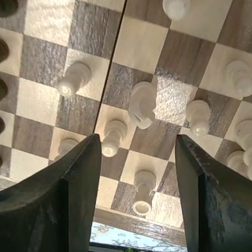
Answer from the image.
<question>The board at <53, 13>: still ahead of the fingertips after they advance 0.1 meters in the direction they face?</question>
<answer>no</answer>
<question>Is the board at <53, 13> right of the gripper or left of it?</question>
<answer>left</answer>
